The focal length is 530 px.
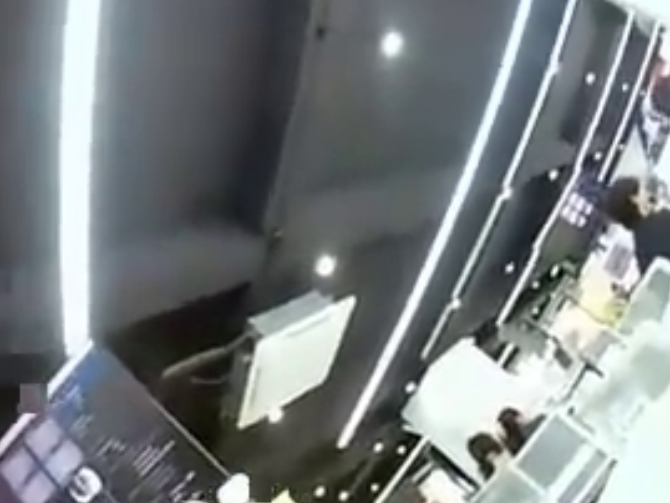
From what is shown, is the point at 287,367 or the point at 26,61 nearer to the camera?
the point at 26,61

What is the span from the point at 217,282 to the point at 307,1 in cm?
172.2

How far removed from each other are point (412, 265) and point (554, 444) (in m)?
2.290

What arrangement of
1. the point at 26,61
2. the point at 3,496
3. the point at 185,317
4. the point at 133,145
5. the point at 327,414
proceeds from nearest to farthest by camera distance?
the point at 3,496
the point at 26,61
the point at 133,145
the point at 185,317
the point at 327,414

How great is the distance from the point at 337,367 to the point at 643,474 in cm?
403.5

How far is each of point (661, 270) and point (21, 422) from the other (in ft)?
7.487

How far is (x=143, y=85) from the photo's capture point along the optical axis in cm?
216.1

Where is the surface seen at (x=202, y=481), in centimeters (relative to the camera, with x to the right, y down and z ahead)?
(-19.8, 36.6, 75.7)

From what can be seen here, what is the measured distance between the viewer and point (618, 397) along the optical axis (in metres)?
0.975

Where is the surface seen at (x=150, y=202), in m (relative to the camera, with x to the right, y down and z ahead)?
(-0.918, -0.250, 2.521)

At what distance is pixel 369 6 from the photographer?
110.65 inches

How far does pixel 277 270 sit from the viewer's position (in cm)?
343.3

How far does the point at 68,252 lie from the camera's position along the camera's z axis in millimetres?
1823

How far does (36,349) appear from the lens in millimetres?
2433

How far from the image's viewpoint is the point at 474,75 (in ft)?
12.815

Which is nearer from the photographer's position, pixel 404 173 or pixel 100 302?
pixel 100 302

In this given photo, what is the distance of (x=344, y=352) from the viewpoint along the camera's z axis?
15.070 feet

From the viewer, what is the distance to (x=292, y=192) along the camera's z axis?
10.398 ft

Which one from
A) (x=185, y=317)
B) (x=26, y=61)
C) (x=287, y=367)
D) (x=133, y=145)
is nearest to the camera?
(x=26, y=61)

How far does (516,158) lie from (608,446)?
10.755 feet

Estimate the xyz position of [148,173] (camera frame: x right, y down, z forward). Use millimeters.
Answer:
(-895, -389, 2418)

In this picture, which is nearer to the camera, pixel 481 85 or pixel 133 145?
pixel 133 145

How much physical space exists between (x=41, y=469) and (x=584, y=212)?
10.085 feet
